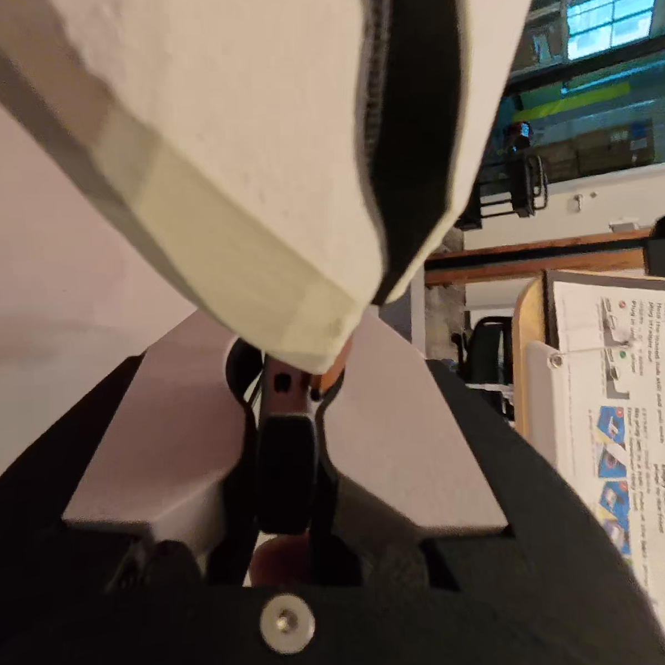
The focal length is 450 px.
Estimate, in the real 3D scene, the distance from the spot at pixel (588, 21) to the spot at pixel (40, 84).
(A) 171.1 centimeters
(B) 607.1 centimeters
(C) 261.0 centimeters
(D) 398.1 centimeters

B

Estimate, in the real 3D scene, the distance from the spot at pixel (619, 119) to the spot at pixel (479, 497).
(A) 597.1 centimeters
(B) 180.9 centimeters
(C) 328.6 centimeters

A

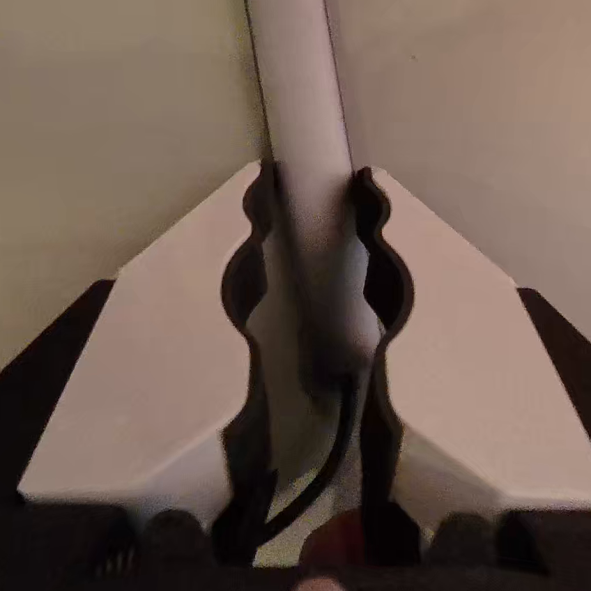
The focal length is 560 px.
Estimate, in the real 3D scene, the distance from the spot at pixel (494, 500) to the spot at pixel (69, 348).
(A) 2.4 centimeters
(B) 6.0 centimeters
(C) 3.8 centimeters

B

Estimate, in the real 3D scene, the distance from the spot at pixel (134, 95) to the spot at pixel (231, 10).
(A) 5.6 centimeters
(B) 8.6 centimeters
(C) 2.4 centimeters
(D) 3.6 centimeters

D

